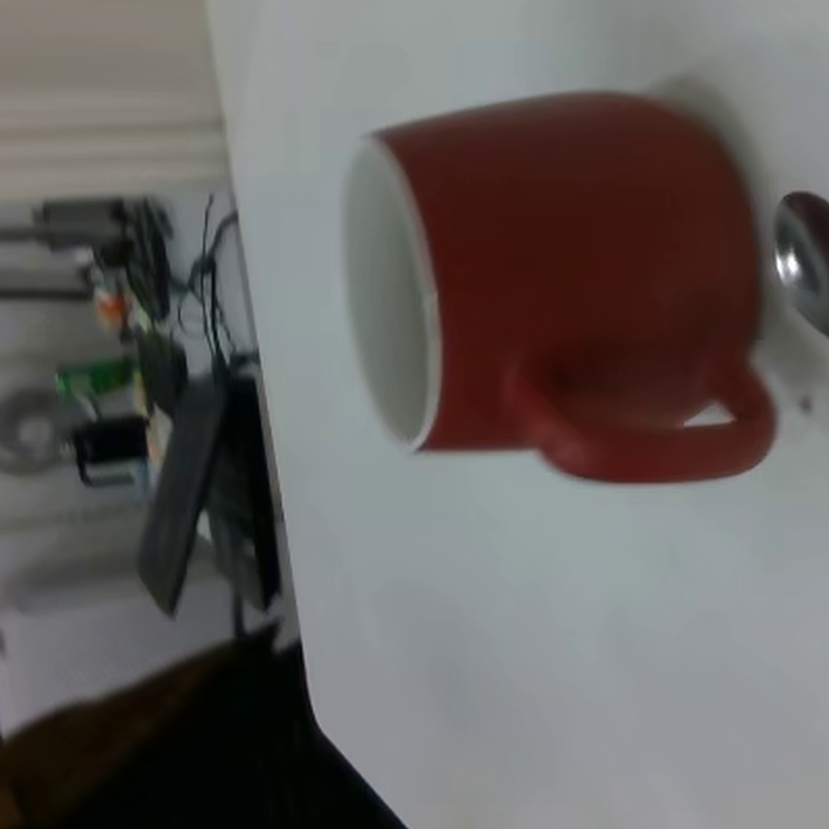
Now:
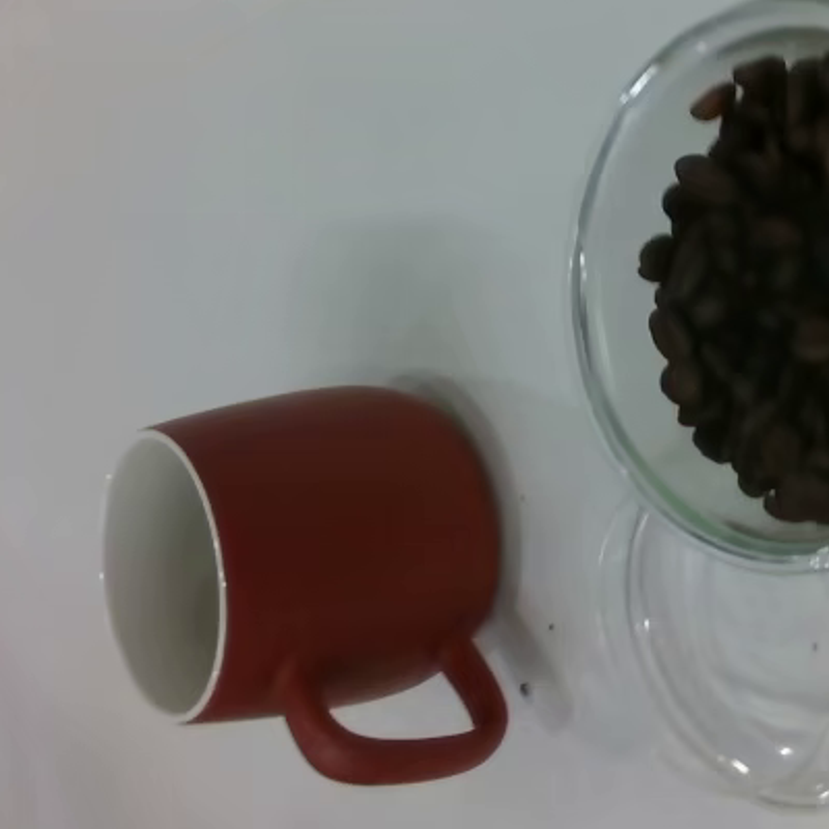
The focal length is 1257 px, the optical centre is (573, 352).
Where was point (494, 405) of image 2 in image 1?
[728, 87]
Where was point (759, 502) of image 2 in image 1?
out of view
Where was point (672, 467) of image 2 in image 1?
out of view
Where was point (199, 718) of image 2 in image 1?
[435, 441]
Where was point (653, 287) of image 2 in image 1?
out of view
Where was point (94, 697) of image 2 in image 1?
[443, 575]
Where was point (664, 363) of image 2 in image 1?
out of view
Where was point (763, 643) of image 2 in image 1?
out of view
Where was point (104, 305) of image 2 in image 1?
hidden
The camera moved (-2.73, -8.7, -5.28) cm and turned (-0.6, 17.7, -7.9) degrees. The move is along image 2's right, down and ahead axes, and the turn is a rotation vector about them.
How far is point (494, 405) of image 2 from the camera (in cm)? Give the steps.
Match in image 1: (728, 87)
Lens distortion: small
Without the rotation = (728, 87) rotated by (0.6, -17.7, 7.9) degrees = (374, 69)
Shift in y = 69 − 405 = -336 px
Pixels from centre = 69 − 352 = -283 px
Depth = (focal length × move down − pixels from centre × move ahead) / shift = (1257 × (-8.7) − (-283) × (-5.28)) / (-336) = (-10935.9 − 1494.24) / (-336) = -12430.14 / (-336) = 37.0 cm
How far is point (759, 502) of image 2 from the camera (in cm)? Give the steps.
Match in image 1: out of view, so can't triangulate
Depth by eye ≈ 21.5 cm
